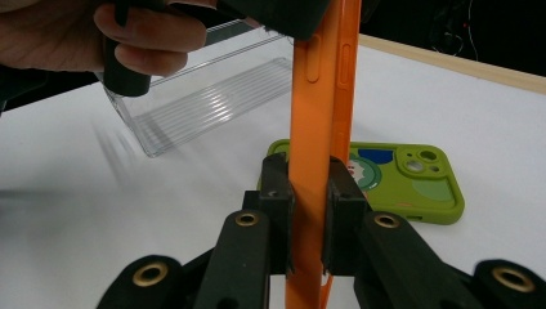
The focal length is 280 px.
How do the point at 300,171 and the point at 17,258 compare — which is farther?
the point at 17,258

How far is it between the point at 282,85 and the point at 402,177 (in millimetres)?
215

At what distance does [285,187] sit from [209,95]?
1.082 feet

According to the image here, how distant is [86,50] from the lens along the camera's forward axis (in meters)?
0.14

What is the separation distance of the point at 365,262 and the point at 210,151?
243 mm

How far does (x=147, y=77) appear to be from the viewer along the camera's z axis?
0.503ft

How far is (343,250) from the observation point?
0.07m

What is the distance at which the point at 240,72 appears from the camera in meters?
0.43

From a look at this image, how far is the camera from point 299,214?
0.08m

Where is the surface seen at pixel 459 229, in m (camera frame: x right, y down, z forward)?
(0.129, 0.052, 0.193)

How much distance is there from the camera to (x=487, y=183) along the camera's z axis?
0.724ft

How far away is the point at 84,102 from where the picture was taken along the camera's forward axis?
408 millimetres

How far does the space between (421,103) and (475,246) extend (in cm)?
18.1

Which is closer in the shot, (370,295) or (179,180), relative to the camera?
(370,295)

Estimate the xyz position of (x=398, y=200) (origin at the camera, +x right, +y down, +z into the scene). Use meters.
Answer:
(0.092, 0.034, 0.204)

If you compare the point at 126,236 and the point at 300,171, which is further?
the point at 126,236

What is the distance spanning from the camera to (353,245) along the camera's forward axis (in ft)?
0.24
